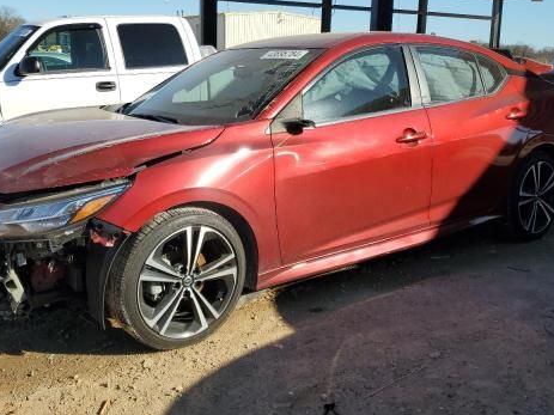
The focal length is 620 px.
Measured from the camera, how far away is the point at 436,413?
281cm

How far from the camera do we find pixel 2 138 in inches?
142

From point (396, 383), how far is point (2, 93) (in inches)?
217

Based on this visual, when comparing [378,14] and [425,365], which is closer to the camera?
[425,365]

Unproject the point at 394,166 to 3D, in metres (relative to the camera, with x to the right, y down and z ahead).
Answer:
(0.75, -0.26, 3.99)

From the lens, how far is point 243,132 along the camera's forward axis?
3.44 metres

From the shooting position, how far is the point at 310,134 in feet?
11.9

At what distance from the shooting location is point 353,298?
402 centimetres

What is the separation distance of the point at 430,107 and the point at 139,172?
2152mm

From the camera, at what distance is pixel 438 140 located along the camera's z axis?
13.8 feet

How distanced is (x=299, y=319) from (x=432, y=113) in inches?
66.5

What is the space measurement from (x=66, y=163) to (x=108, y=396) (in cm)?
115

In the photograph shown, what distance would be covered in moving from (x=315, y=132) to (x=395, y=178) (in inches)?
27.3

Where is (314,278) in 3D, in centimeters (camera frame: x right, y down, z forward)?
(26, 49, 432)

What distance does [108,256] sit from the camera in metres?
2.97

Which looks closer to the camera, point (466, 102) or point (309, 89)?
point (309, 89)

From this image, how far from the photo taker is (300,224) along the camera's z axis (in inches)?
143

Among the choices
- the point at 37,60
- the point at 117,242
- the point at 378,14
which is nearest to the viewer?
the point at 117,242

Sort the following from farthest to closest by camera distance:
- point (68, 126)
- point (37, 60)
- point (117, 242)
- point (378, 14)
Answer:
point (378, 14) > point (37, 60) > point (68, 126) > point (117, 242)

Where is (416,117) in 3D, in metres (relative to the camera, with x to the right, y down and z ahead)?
(0.93, -0.60, 4.14)

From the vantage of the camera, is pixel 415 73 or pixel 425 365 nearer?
pixel 425 365

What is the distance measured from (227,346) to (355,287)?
3.71 feet

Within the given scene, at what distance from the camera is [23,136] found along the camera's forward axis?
138 inches
